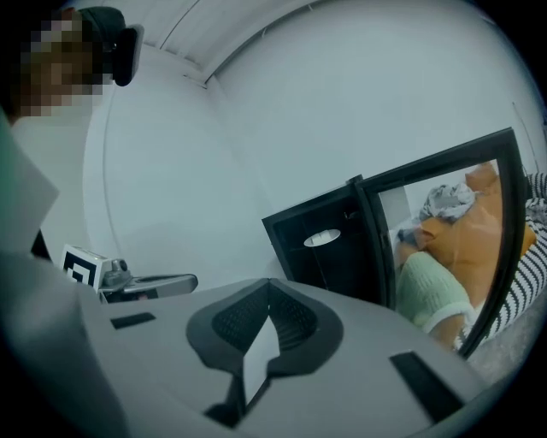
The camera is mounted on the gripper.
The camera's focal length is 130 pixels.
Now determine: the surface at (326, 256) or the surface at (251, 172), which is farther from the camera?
The surface at (251, 172)
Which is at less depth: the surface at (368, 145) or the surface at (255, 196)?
The surface at (368, 145)
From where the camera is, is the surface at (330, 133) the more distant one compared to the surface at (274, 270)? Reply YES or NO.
NO
